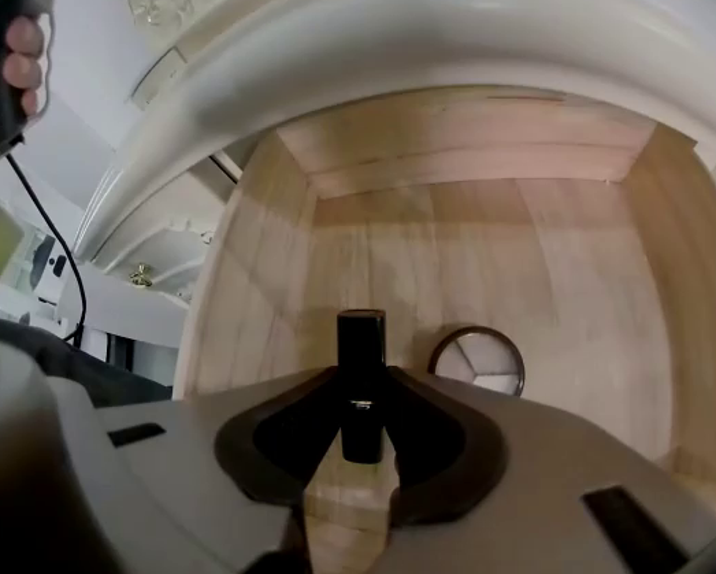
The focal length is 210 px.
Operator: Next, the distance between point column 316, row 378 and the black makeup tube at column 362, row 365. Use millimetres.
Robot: Approximately 23 millimetres
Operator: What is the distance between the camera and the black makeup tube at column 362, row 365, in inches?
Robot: Approximately 4.0 inches
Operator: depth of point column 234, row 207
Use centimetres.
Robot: Approximately 12.0 centimetres
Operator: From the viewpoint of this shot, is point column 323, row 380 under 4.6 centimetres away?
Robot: No
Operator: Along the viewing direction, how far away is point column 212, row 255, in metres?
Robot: Approximately 0.109 metres
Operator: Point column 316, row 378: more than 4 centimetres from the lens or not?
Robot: Yes
